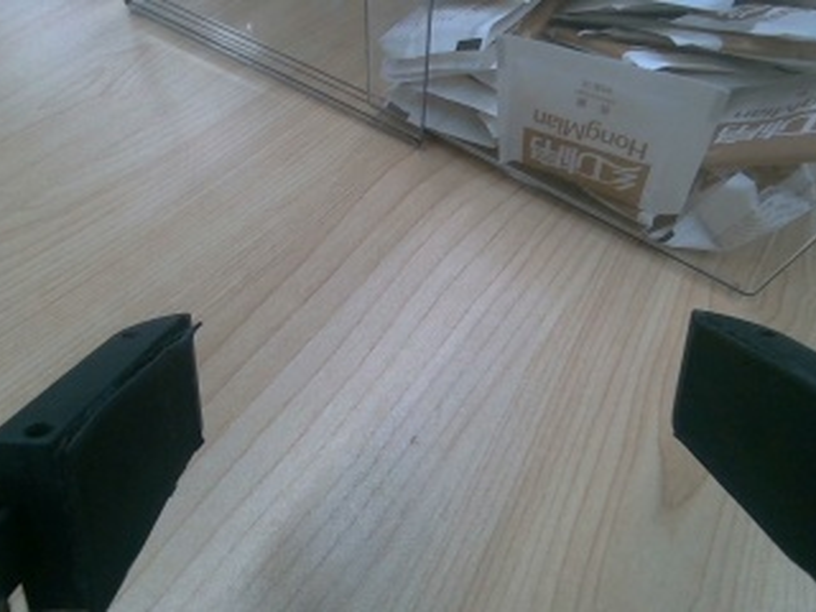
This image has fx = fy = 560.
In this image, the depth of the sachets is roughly 17.7 centimetres.
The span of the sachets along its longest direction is 6.5 centimetres.
